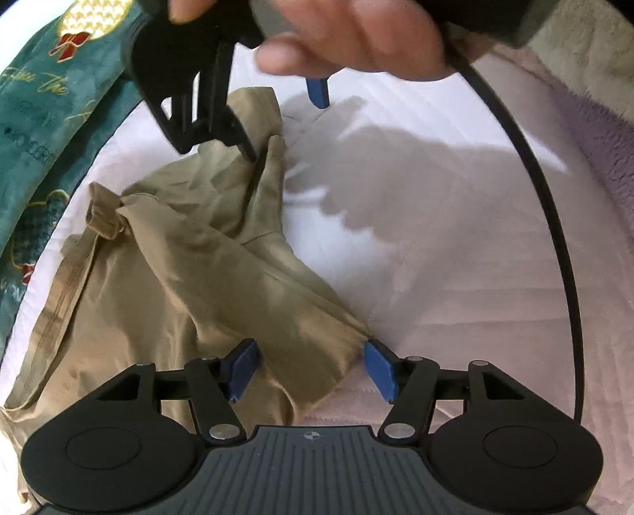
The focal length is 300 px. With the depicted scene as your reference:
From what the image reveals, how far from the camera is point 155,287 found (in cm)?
20.0

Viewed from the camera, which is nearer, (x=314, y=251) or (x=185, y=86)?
(x=185, y=86)

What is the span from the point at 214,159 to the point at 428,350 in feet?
0.67

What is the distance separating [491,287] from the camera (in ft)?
0.51

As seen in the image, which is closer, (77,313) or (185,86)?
(185,86)

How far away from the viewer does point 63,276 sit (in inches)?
8.79

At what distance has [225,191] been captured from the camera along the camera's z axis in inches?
7.91

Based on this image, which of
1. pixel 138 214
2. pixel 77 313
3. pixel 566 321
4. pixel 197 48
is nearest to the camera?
pixel 197 48

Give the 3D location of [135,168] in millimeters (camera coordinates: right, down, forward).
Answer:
(-230, -140, 318)

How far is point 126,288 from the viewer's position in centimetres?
20.7

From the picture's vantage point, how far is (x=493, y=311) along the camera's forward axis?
5.96 inches

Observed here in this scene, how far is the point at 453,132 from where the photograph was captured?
0.662 ft

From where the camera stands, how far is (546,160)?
0.560 ft

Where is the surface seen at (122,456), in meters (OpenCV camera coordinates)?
(-0.039, 0.037, 0.043)

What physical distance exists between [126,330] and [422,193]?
9.41 inches

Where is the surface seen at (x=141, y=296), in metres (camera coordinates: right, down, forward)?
(-0.132, 0.016, 0.202)

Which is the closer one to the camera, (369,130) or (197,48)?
(197,48)

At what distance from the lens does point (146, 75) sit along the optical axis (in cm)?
8.2

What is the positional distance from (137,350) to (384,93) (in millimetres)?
305

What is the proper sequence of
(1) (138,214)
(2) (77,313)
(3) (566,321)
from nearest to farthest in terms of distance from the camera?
1. (3) (566,321)
2. (1) (138,214)
3. (2) (77,313)

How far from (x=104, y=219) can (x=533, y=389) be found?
32.7 centimetres

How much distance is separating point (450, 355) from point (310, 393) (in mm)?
80

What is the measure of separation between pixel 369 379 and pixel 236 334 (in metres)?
0.07
